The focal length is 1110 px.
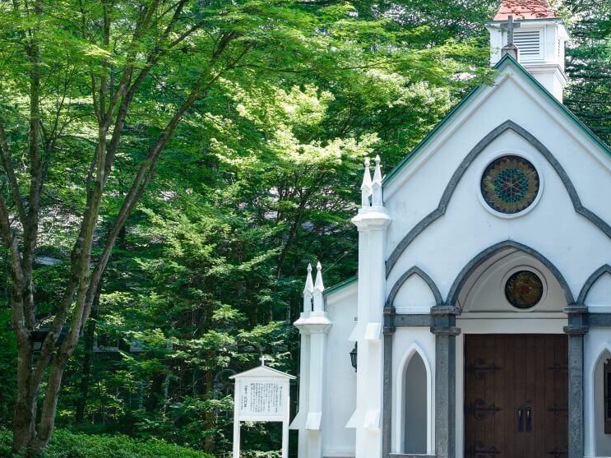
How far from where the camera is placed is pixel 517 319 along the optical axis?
20.6 metres

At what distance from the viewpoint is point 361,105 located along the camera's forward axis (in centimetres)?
2401

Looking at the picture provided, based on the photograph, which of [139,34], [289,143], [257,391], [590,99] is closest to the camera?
[139,34]

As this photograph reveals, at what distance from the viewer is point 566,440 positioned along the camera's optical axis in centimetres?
1997

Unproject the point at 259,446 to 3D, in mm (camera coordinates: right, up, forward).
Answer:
(-951, -4571, 24042)

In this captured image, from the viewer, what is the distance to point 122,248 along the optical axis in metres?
26.6

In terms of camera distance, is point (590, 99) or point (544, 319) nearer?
point (544, 319)

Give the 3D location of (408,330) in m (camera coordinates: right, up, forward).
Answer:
(1.85, -1.83, 20.06)

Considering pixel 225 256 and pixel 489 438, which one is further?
pixel 225 256

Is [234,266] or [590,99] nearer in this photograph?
[234,266]

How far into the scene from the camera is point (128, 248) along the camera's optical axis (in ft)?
87.0

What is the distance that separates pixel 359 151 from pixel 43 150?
855cm

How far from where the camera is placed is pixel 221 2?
852 inches

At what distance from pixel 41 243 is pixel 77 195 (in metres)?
6.44

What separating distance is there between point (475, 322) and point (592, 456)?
3475 millimetres

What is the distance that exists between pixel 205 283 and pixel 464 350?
6.06 meters

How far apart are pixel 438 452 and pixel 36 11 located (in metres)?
11.0

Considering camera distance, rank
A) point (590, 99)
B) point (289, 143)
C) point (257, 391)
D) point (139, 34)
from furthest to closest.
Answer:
point (590, 99), point (289, 143), point (257, 391), point (139, 34)

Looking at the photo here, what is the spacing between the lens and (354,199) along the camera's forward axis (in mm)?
25287

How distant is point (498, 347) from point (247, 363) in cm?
578

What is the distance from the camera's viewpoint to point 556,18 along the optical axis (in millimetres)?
21347

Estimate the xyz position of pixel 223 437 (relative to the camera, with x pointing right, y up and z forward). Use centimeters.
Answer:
(-168, -429, 2362)

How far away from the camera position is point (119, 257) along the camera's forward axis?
83.8ft
